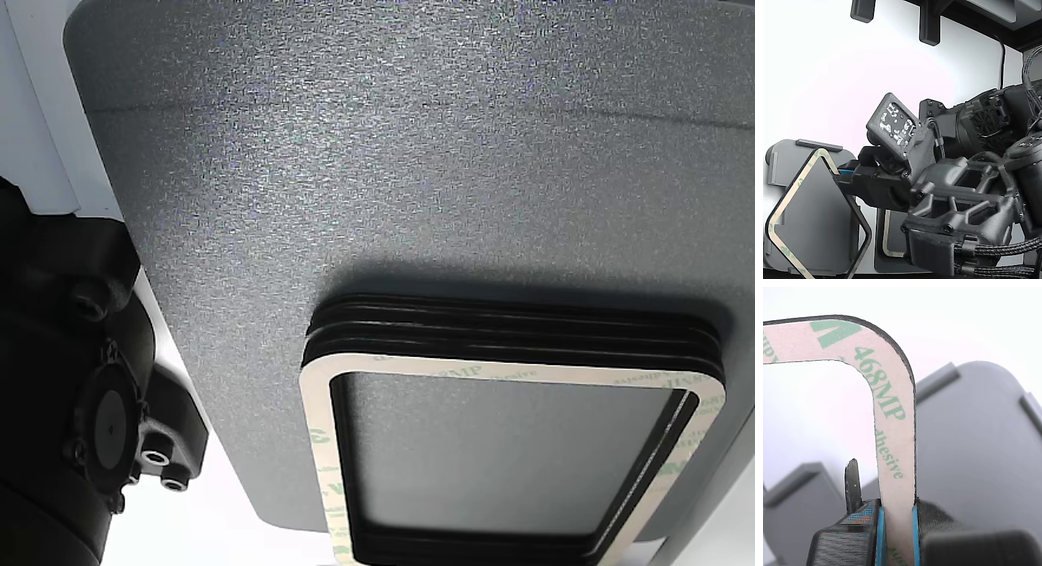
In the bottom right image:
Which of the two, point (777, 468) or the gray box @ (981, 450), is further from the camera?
point (777, 468)
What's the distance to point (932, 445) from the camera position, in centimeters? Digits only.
28.6
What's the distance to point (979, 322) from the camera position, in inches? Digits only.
13.0
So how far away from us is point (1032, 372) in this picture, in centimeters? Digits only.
31.6
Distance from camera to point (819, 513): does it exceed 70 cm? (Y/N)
N
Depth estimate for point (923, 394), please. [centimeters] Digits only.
27.9
